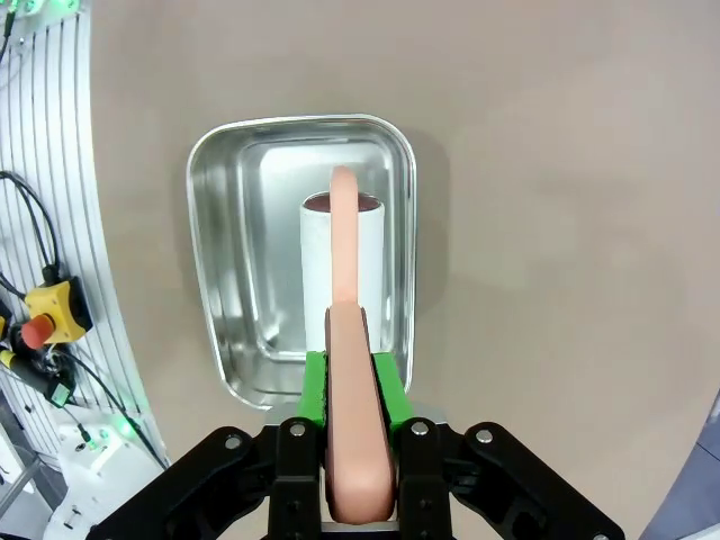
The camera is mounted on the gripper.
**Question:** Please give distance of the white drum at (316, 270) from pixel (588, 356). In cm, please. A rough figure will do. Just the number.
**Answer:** 24

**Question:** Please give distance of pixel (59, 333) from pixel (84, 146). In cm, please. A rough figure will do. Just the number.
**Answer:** 25

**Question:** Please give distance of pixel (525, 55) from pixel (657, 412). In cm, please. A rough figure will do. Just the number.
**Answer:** 35

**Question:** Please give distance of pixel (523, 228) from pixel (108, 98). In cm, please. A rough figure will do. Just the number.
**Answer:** 33

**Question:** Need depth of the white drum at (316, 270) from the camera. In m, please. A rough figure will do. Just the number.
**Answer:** 0.19

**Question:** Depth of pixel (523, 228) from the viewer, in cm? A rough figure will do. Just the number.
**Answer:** 27

